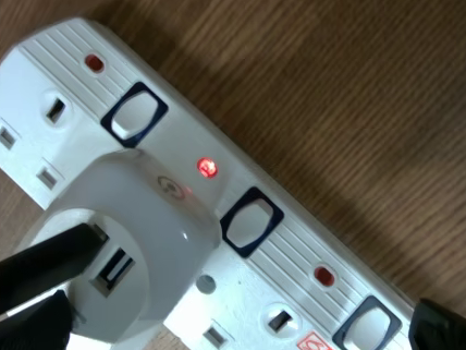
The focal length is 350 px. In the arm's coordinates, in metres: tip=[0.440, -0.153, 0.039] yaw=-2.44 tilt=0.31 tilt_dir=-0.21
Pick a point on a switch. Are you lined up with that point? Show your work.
Switch: pixel (248, 224)
Going straight down, the gripper lands at: (256, 273)
Offset right in the image ~ -0.003 m
Offset up in the image ~ 0.017 m
Image right, in the arm's axes = (cos(yaw), sin(yaw)) = (cos(-2.44), sin(-2.44)) = (-0.764, -0.645)
Image up, in the arm's axes = (-sin(yaw), cos(yaw)) = (0.645, -0.764)
Move = offset right * image right + offset up * image up = -0.003 * (-0.764, -0.645) + 0.017 * (0.645, -0.764) = (0.013, -0.011) m
New position = tip + move = (0.440, -0.153) + (0.013, -0.011) = (0.453, -0.164) m
Distance to move = sqrt(0.013**2 + (-0.011)**2) = 0.017 m
Lined up (within 0.02 m)? 0.017 < 0.02, so yes
